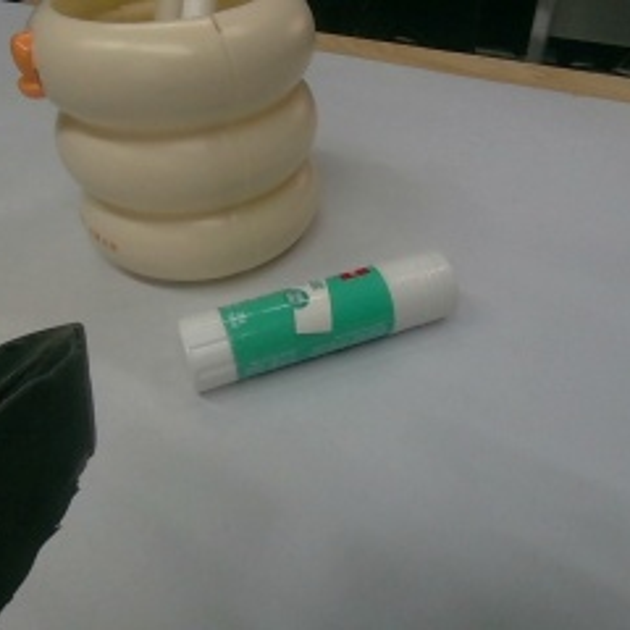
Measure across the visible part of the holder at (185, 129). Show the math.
True size ≈ 9.3 cm
Edge pixels: (56, 141), (311, 141)
Size in the image = 311 - 56 = 255 px
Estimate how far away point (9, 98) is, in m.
0.379
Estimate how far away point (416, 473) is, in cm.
16.9
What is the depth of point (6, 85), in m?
0.396
